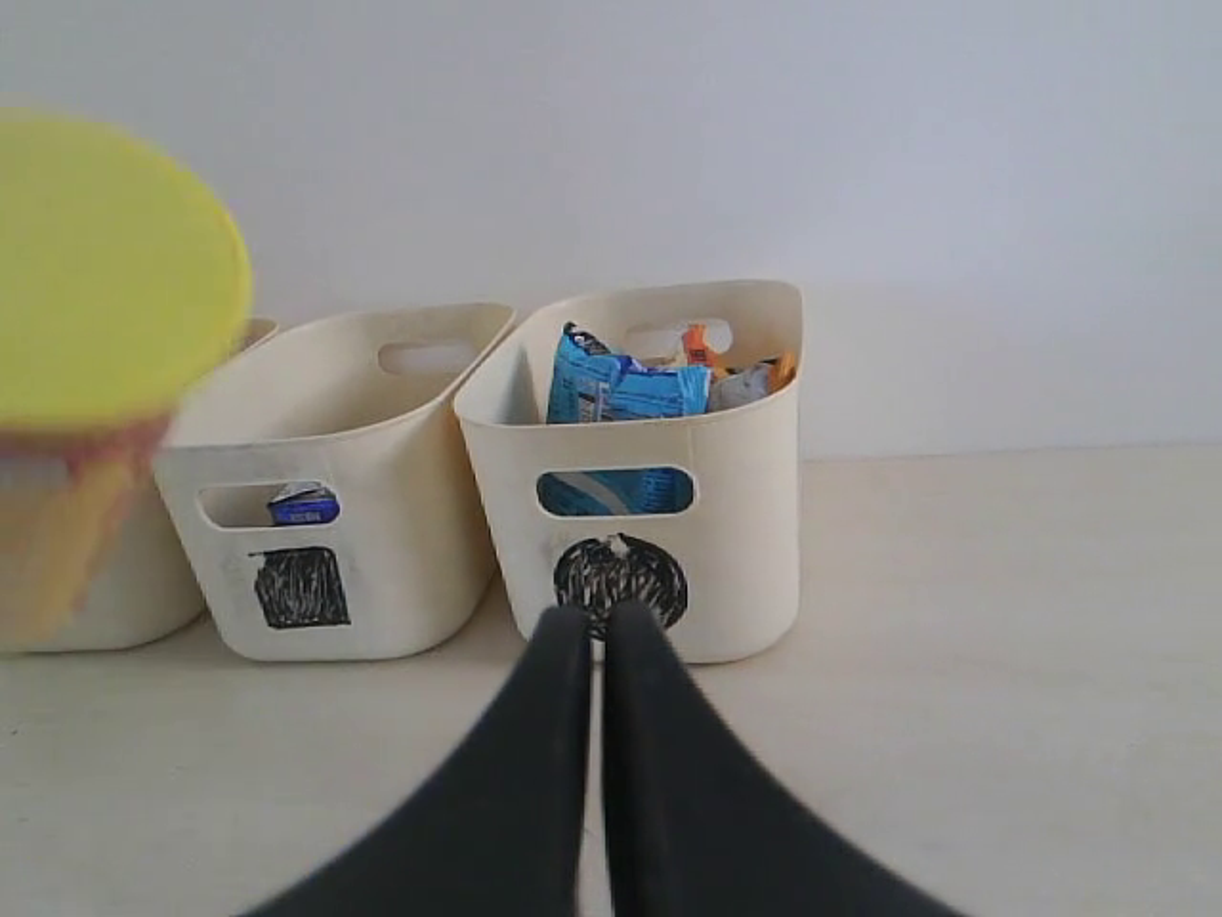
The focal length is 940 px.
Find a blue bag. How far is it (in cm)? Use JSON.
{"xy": [619, 386], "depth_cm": 50.5}
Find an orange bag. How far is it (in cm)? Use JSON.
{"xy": [695, 346], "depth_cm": 59.3}
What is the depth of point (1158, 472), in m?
0.617
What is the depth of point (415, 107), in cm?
63.7
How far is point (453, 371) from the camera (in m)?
0.713
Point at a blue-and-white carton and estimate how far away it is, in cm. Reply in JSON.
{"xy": [304, 503], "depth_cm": 50.2}
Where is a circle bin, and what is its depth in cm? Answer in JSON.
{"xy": [736, 554], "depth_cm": 45.9}
